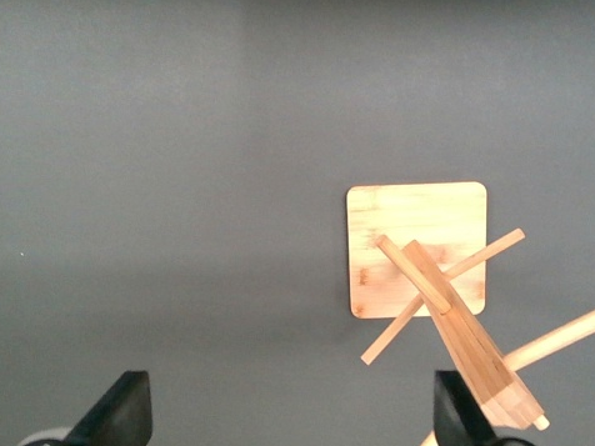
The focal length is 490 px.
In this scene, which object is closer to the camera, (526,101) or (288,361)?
(526,101)

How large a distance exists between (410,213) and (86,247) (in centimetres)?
39.7

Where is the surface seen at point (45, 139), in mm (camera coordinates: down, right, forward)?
(-101, -302, 586)

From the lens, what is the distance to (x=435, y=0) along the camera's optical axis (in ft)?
1.716

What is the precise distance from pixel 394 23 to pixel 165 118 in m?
0.283

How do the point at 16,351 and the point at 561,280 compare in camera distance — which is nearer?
the point at 561,280

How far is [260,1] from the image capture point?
0.538 meters

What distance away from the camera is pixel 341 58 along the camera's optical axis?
54.2cm

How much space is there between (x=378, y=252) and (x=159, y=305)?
28.0 centimetres

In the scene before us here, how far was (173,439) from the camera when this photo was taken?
646mm

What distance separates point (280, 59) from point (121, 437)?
482 millimetres

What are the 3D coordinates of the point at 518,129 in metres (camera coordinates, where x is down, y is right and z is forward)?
(-0.107, 0.252, 0.540)

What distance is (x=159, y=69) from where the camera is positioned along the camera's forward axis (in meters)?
0.560

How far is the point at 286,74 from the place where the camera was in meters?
0.550

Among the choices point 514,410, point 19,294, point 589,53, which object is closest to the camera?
point 514,410

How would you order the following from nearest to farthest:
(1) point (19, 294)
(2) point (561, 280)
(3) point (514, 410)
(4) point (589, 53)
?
(3) point (514, 410) < (4) point (589, 53) < (2) point (561, 280) < (1) point (19, 294)

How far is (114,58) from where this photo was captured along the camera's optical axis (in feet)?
1.844

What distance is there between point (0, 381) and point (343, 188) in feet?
1.696

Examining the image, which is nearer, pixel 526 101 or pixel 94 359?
pixel 526 101

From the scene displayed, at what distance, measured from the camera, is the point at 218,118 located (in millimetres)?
565

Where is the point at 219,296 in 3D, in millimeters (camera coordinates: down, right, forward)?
(91, -96, 605)

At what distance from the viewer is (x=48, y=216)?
1.980ft

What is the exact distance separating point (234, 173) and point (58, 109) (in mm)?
223
